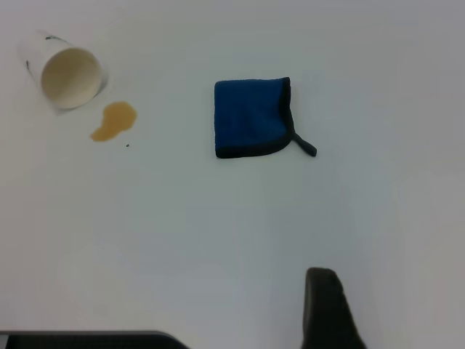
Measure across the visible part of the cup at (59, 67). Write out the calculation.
Real span: about 8.1 cm
Edges: (36, 84), (86, 49)
Span in pixels = sqrt((86 - 36)^2 + (84 - 49)^2) = 61 px
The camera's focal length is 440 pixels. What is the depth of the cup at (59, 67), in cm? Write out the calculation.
Depth = focal length * real span / span in pixels = 440 * 8.1 / 61 = 58.4 cm
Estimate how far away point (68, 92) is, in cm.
63.2
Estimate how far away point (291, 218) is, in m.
0.525
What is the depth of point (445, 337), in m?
0.447
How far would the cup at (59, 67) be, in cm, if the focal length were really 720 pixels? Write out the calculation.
Depth = focal length * real span / span in pixels = 720 * 8.1 / 61 = 95.6 cm
